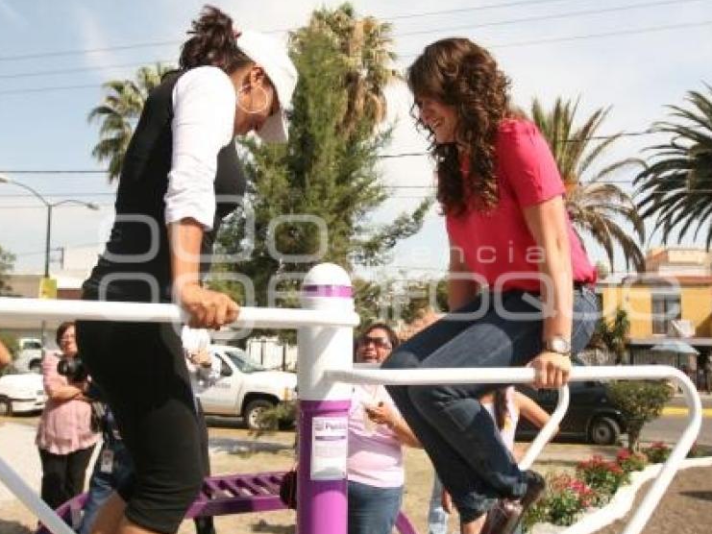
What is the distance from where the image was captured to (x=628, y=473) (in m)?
8.31

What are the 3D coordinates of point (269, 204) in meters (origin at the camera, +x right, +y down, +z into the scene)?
(-1.37, -1.00, 13.38)

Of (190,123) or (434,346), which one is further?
(434,346)

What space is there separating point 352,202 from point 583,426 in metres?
5.51

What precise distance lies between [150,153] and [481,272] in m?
1.01

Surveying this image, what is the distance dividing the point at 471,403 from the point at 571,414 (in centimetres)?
1283

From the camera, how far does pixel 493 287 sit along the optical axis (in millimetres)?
2330

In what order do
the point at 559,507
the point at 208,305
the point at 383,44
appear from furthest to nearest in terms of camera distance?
the point at 383,44
the point at 559,507
the point at 208,305

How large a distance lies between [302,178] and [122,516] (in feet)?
39.0

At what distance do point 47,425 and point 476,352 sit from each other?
5246 millimetres

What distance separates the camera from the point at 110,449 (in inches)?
180

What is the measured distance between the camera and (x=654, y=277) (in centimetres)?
4356

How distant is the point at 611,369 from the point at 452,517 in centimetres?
539

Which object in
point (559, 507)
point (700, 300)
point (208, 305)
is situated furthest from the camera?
point (700, 300)

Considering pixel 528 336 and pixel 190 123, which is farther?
pixel 528 336

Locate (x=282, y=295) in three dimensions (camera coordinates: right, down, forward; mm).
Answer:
(-1110, 431, 12833)

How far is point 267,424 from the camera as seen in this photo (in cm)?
1283

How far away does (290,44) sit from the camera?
15025 mm

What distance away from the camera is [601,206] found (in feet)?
81.1

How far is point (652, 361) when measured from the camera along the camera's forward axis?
3558 cm

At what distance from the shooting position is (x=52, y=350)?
7193 millimetres

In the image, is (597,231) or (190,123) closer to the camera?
(190,123)

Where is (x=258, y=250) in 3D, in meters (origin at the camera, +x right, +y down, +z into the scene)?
(-1.56, -0.27, 13.57)
